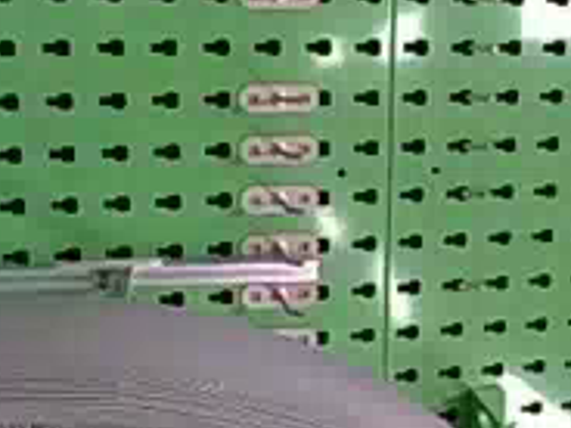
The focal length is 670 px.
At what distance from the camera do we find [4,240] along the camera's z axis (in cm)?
64.0

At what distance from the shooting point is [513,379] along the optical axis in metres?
0.77

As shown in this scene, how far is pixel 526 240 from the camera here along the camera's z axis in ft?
2.42

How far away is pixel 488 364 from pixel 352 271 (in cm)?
19.4

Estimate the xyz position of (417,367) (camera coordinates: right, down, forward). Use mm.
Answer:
(143, 168, 743)

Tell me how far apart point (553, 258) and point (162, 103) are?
45.4 cm

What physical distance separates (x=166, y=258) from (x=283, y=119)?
0.18 meters

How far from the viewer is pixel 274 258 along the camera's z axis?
684mm

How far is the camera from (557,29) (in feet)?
2.29

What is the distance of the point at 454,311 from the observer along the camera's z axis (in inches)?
29.05

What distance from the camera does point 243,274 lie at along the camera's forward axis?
66.5 cm

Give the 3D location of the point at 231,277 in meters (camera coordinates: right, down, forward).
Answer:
(-0.054, 0.063, 0.663)

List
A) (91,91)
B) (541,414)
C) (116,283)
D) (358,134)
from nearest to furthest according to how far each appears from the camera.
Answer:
(116,283)
(91,91)
(358,134)
(541,414)

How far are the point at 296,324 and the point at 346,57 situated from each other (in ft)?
0.92

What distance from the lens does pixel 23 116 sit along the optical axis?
621 millimetres

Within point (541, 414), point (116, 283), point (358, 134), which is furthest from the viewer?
point (541, 414)

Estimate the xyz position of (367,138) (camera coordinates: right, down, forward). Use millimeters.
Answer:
(83, -77, 683)

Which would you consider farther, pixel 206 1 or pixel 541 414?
pixel 541 414

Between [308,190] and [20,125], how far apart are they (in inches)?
11.34

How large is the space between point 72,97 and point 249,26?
183 mm

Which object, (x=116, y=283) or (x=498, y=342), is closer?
(x=116, y=283)

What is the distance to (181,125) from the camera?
25.56 inches

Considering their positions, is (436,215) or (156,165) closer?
(156,165)
